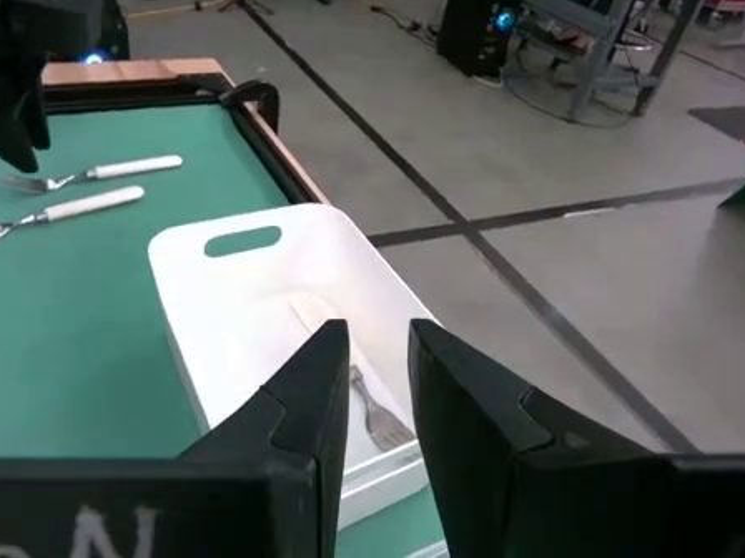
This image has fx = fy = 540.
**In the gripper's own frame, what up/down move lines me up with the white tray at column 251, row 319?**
Down 13.1 centimetres.

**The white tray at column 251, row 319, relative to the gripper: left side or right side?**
Left.

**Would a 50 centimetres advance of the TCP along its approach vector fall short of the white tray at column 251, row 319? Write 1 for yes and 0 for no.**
0

